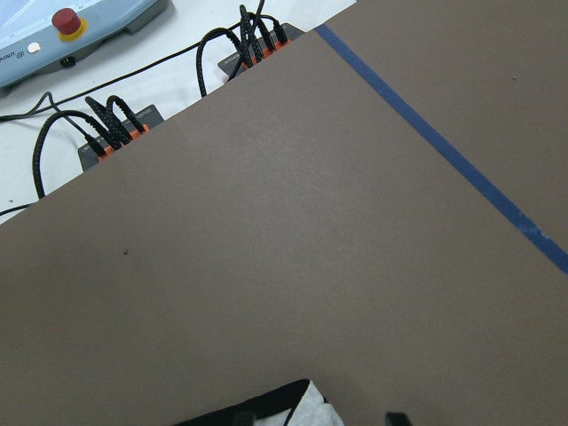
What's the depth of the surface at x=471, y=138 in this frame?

about 275 mm

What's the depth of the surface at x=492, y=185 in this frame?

about 260 mm

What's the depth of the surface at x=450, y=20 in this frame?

about 320 mm

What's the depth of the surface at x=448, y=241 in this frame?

about 249 mm

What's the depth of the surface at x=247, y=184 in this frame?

about 286 mm

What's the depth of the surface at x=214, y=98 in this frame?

about 321 mm

